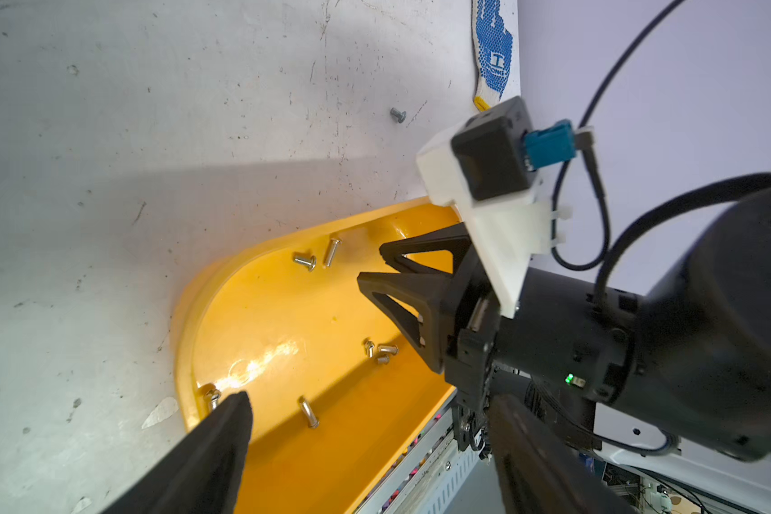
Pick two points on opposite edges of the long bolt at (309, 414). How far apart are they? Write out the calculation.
True span ~ 2.4 cm
Opposite edges: (302, 396), (315, 427)
Span in the image = sqrt((315 - 302)**2 + (427 - 396)**2) = 34 px
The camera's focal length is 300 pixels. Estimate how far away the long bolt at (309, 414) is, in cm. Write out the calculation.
Distance = focal length * true span / span in the image = 300 * 2.4 / 34 = 21.2 cm
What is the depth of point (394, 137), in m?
0.309
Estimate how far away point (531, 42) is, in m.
0.573
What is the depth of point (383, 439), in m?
0.232
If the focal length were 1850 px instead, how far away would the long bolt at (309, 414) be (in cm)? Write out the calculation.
Distance = focal length * true span / span in the image = 1850 * 2.4 / 34 = 130.6 cm
